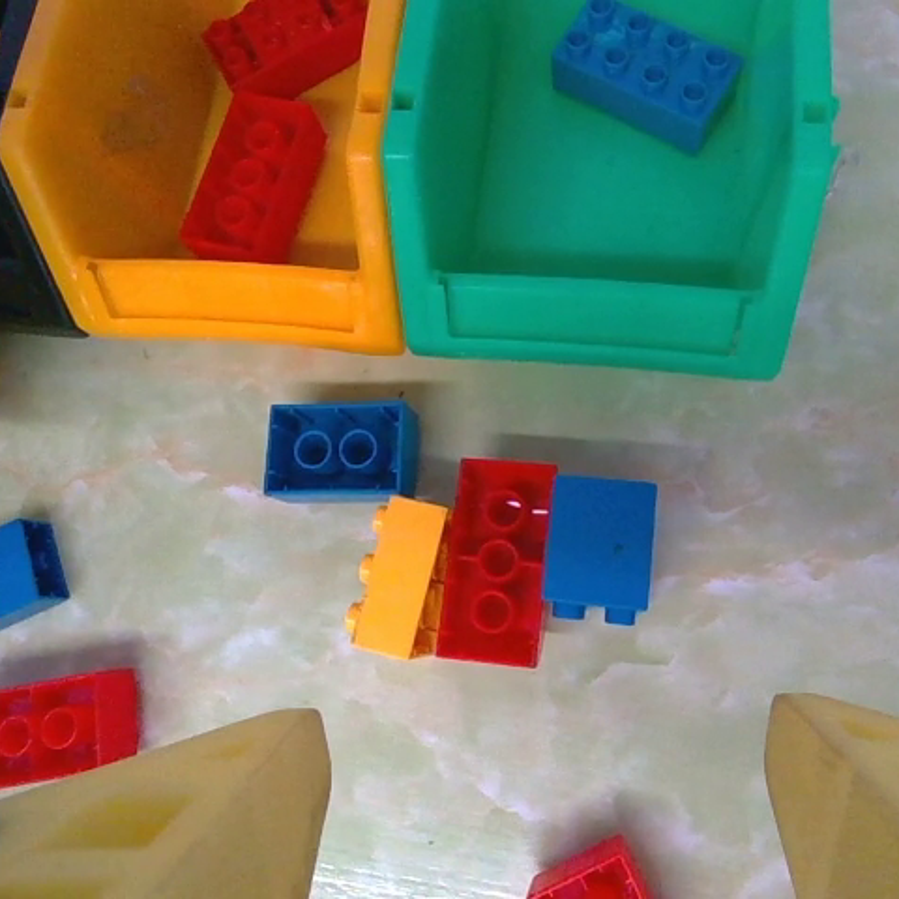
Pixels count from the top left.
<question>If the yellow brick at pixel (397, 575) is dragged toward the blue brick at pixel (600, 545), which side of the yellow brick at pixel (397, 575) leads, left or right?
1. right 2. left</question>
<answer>1</answer>
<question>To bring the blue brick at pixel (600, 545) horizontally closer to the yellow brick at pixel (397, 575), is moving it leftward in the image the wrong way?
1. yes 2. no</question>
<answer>2</answer>
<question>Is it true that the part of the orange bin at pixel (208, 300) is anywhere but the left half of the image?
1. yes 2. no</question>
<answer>2</answer>
